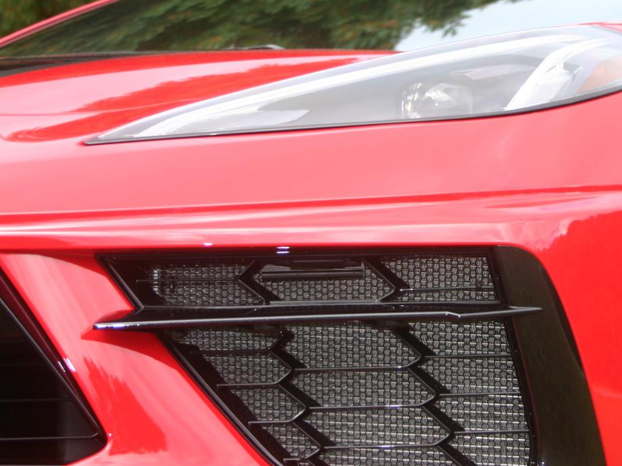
Q1. How far apart are the side air intake duct at 380,366 and the clear headlight lens at 428,85 in real space, point to point? Measure in m.
A1. 0.4 meters.

Q2. Can you estimate how far pixel 272,341 is from pixel 271,152? Measure in m.
A2. 0.2 meters.

Q3. Looking at this photo, what's the depth of the clear headlight lens at 428,85? Measure in m.
A3. 1.9 meters.

Q4. distance camera the side air intake duct at 380,366
Measure in m.
A4. 1.7 meters.

